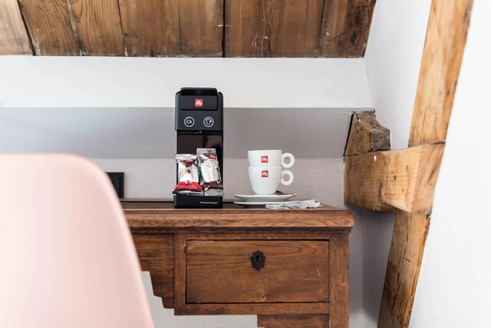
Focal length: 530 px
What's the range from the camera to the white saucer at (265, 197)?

114.4 centimetres

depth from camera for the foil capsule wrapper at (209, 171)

110.5 centimetres

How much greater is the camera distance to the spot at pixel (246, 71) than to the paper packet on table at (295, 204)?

22.6 centimetres

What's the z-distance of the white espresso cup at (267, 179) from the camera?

116.7 centimetres

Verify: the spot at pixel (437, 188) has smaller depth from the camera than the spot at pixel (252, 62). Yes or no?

Yes

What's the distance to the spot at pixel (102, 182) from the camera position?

66.6 centimetres

